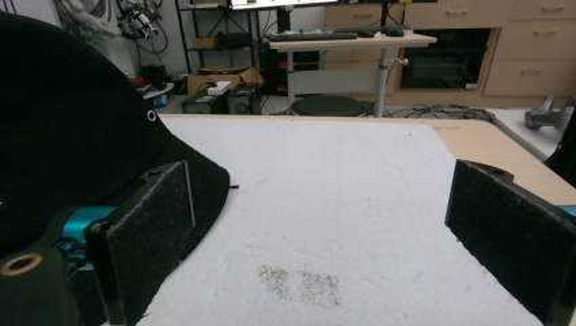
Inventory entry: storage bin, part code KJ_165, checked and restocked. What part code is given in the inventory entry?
The part code is KJ_165.
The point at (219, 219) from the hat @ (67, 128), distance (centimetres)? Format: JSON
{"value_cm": 12.5}
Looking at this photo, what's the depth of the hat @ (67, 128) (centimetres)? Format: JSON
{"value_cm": 20.1}
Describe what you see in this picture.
A black cap sits on the left of a white-covered table between your open gripper jaws, with a desk, shelves and wooden drawers in the room behind.
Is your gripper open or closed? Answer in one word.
Open
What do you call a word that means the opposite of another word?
A word that means the opposite of another is called an antonym.
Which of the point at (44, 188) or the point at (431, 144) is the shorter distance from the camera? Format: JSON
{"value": "point at (44, 188)"}
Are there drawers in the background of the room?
Yes, there are drawers in the background.
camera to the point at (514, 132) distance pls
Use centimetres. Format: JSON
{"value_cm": 186.6}
